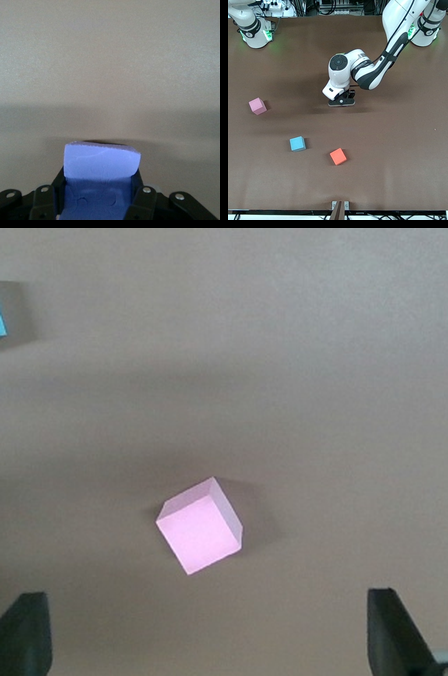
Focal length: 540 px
1. How far must the fingertips go to be at the pink block at (200, 527)?
(A) 26.7 in
(B) 7.1 in
(C) 13.7 in
C
